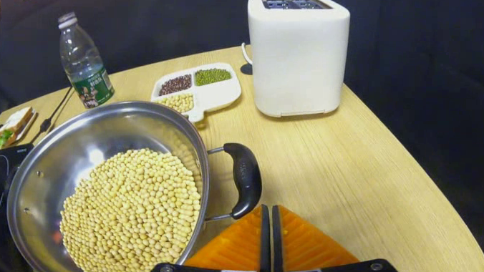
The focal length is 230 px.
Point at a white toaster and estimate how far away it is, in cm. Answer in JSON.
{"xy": [297, 54], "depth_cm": 24.4}
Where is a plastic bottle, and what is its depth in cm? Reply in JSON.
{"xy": [84, 60], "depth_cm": 23.4}
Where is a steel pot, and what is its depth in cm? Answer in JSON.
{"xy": [94, 132], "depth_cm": 23.6}
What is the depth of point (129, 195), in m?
0.196
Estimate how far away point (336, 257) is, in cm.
7.8
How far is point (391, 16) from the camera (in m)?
0.549
